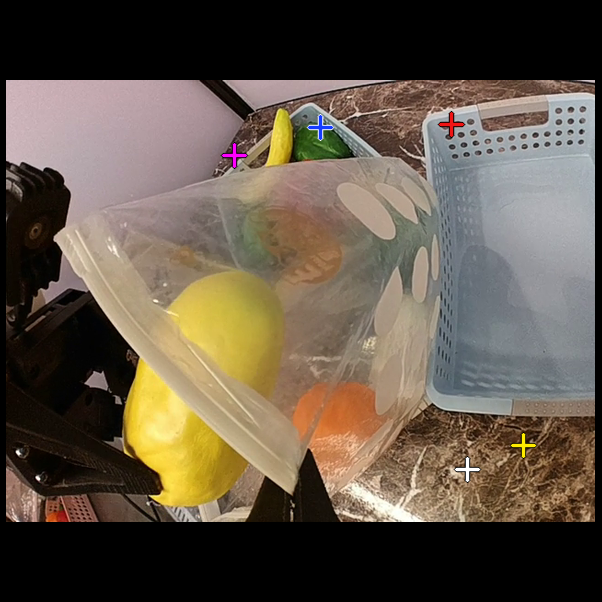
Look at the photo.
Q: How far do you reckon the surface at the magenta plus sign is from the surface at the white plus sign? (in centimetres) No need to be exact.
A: 71 cm
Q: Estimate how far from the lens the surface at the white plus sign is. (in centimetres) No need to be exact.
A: 23 cm
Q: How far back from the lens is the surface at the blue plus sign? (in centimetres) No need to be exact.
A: 40 cm
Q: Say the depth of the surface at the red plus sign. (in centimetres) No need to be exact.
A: 27 cm
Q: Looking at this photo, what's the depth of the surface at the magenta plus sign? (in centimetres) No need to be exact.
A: 66 cm
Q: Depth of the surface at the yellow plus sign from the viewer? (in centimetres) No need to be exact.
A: 21 cm
